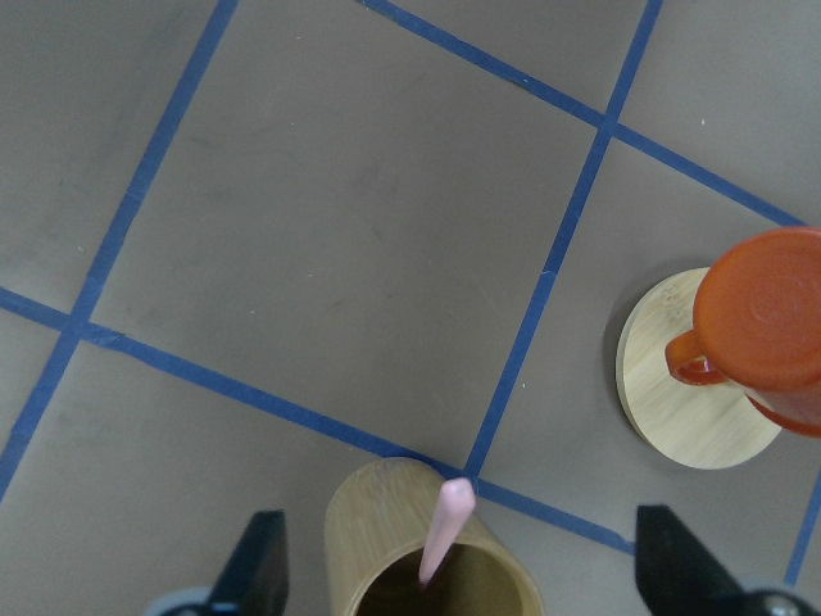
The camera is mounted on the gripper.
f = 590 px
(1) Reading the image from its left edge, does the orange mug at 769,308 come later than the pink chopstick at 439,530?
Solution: Yes.
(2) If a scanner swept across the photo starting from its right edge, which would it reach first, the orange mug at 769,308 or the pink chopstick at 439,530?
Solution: The orange mug.
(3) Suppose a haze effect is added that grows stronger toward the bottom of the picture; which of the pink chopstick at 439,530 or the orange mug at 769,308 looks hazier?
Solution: The pink chopstick.
